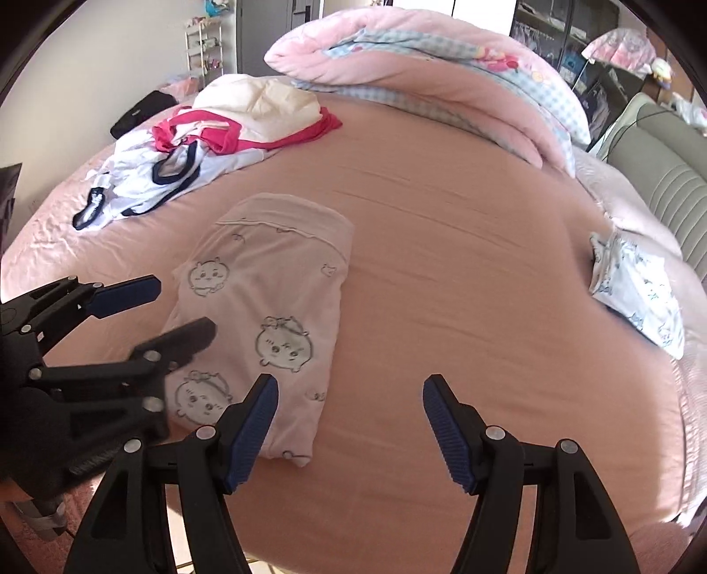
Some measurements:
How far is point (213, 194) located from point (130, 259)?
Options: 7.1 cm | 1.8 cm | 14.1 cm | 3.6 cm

14.1 cm

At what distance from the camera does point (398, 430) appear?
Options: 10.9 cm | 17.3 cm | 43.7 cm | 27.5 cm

17.3 cm

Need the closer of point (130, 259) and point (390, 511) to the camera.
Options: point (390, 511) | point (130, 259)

point (390, 511)

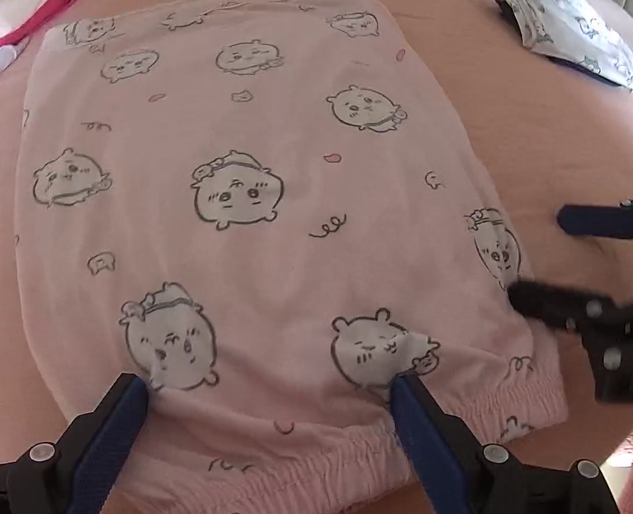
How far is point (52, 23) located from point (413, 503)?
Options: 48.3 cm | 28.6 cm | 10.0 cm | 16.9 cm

48.3 cm

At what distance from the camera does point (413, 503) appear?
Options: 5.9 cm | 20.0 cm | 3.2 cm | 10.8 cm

10.8 cm

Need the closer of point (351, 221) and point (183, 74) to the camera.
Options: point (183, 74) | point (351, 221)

point (351, 221)

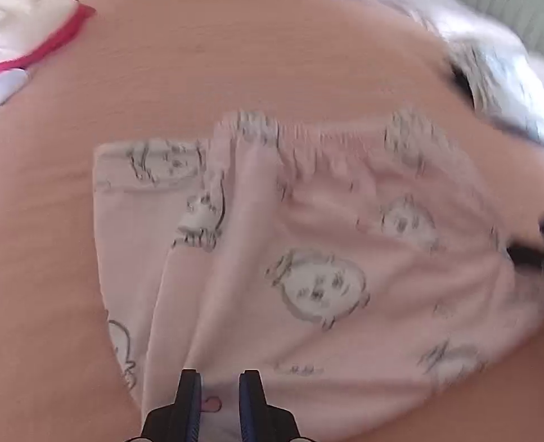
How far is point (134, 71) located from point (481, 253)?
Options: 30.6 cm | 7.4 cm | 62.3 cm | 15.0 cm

30.6 cm

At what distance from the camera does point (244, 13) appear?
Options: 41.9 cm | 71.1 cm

41.9 cm

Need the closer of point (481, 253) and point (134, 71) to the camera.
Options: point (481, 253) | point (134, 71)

point (481, 253)

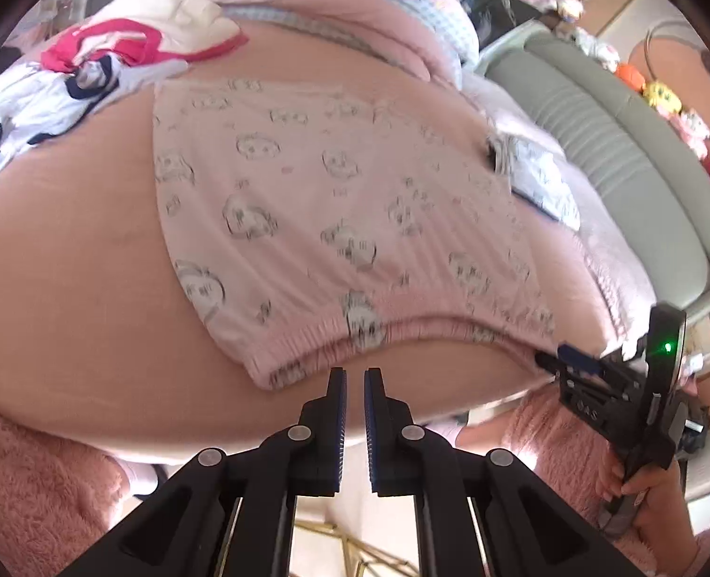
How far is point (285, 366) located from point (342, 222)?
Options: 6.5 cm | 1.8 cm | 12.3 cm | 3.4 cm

12.3 cm

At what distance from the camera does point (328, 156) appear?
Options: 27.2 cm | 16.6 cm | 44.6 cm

27.2 cm

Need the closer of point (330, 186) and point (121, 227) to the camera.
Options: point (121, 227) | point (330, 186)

point (121, 227)

